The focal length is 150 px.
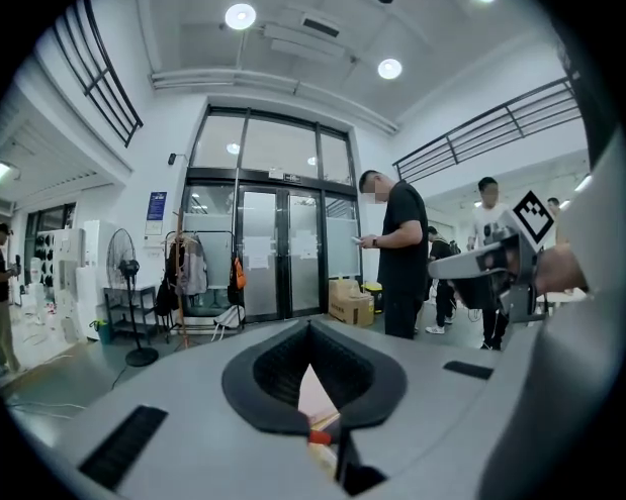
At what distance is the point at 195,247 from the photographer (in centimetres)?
175.8

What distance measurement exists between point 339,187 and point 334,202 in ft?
1.205

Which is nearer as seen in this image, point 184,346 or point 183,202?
point 184,346

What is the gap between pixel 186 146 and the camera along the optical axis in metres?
1.797

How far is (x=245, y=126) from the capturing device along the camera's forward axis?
8.271 ft

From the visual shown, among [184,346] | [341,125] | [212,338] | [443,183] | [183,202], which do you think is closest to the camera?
[184,346]

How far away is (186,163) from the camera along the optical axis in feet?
6.338

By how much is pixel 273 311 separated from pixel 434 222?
201.87 inches

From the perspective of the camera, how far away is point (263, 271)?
2.563 metres

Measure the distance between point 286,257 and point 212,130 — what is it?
3.044 meters

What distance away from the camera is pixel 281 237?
272.7 cm

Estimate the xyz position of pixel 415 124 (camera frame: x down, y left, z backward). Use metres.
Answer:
(-3.232, -2.670, -2.826)

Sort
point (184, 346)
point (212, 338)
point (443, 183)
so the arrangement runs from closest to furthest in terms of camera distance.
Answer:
point (184, 346), point (212, 338), point (443, 183)

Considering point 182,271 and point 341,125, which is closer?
point 182,271

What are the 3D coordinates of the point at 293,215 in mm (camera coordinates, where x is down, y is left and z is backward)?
(-660, 366, -2848)

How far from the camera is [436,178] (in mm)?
2703

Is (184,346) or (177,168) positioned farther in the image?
(177,168)

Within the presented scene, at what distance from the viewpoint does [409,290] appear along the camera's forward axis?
78.6cm

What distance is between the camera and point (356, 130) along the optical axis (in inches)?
130.17

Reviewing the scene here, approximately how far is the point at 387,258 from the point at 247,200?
8.155 ft

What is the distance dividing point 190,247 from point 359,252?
322.2 cm

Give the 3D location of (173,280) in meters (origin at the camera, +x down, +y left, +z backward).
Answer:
(0.381, 1.711, -1.448)

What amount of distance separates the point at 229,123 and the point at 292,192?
2.122 meters
